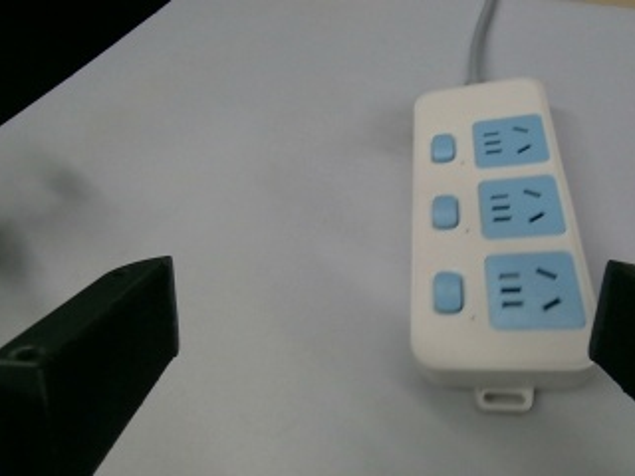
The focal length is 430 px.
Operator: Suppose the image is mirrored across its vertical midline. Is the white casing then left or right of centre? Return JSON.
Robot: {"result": "left"}
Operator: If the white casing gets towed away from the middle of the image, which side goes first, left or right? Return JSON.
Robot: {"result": "right"}
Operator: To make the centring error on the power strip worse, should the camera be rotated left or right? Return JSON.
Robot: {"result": "left"}
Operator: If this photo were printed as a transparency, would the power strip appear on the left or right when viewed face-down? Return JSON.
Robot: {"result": "left"}
